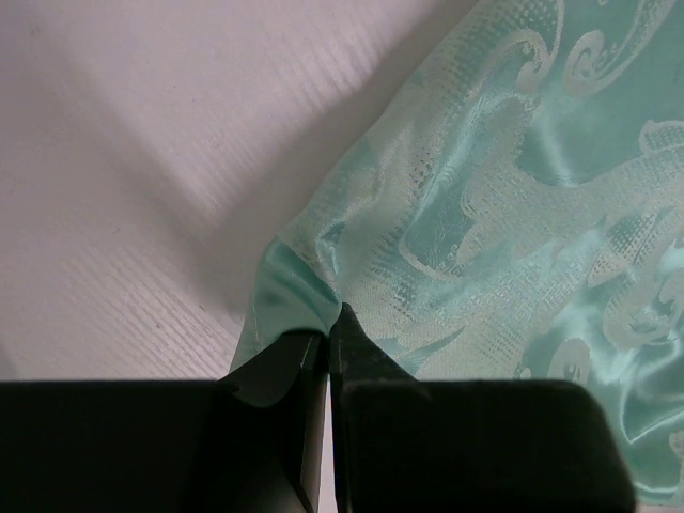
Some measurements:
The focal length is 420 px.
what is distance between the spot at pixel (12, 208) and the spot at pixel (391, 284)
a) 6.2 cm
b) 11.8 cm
b
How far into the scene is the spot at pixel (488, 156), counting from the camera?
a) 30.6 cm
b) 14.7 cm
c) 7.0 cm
b
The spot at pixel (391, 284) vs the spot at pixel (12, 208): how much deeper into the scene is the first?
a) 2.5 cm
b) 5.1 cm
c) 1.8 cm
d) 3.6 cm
d
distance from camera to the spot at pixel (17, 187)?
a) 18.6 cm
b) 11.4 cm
b
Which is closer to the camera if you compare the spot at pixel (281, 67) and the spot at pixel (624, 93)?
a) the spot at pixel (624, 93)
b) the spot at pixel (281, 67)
b
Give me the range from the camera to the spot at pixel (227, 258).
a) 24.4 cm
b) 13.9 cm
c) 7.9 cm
b
